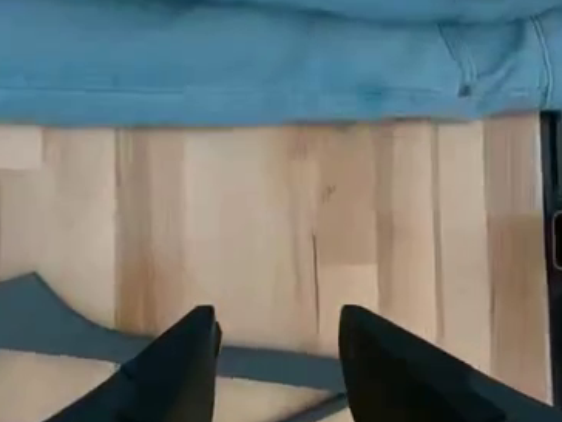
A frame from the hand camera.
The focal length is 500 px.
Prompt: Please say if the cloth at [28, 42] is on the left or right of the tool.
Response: left

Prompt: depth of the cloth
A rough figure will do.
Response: about 30 centimetres

